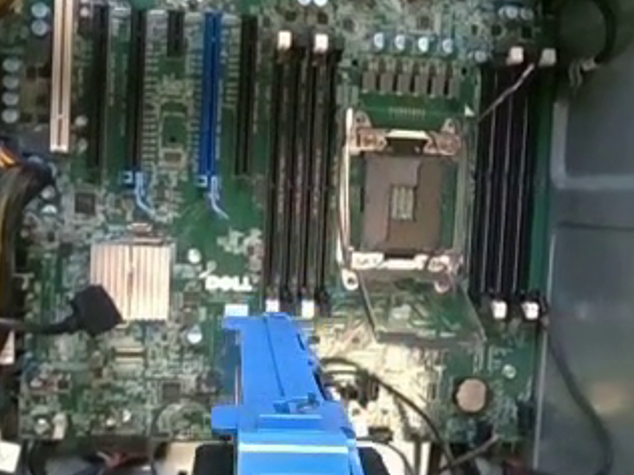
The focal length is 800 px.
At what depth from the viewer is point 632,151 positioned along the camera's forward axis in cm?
42.2

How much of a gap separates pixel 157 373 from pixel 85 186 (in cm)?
11.6

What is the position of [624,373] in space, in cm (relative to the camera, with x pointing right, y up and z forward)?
(15.6, -7.0, 42.2)

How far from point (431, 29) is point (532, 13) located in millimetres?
63

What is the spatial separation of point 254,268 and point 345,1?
164 mm

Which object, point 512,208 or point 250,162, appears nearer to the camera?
point 250,162

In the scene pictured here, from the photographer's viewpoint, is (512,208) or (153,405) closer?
(153,405)

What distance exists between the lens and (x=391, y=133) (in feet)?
1.55

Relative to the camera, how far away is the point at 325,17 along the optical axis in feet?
1.52

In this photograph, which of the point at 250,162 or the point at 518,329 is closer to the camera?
the point at 250,162

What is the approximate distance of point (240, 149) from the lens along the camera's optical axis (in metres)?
0.45

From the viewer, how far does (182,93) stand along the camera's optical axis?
44.5 cm

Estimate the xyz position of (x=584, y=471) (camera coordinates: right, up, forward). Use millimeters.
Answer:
(147, -130, 453)

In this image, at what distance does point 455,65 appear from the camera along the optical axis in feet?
1.59

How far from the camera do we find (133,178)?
1.414ft

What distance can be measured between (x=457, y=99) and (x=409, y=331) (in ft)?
0.46

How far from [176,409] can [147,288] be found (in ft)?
0.25

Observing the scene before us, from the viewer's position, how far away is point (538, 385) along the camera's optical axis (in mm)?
504

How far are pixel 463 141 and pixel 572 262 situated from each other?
0.09 m

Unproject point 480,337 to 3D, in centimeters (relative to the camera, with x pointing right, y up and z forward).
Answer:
(9.9, -6.1, 49.8)

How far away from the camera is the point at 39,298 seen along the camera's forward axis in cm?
43.3
